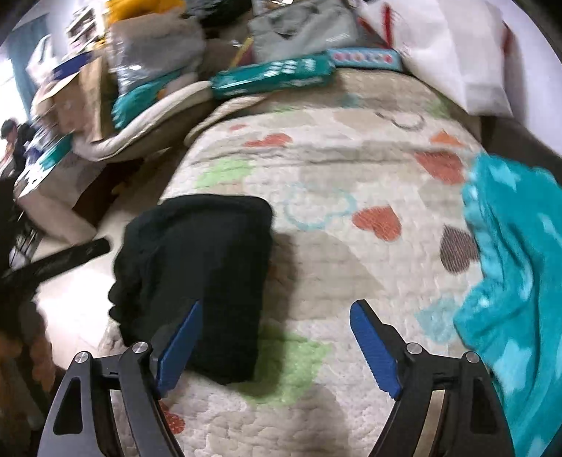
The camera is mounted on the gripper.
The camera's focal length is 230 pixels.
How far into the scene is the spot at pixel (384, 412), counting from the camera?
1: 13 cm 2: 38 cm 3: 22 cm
1
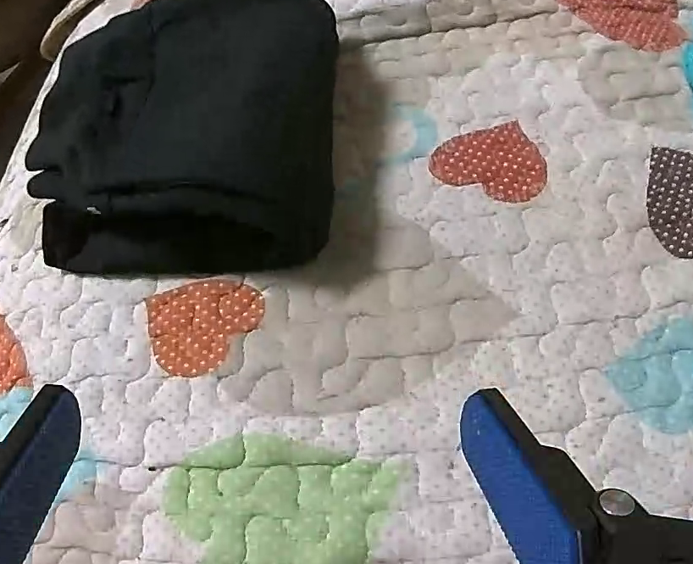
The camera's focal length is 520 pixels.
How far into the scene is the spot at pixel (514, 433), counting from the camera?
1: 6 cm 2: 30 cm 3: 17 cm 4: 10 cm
4
